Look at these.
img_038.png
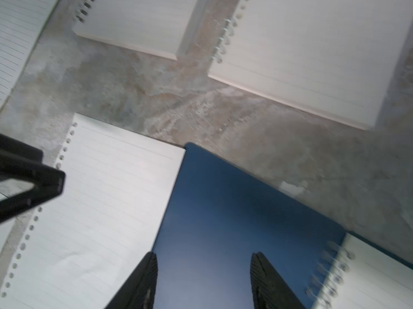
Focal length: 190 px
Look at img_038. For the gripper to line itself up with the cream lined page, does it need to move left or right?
Left
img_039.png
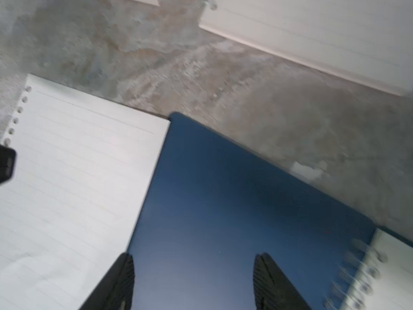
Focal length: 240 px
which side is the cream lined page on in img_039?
Left
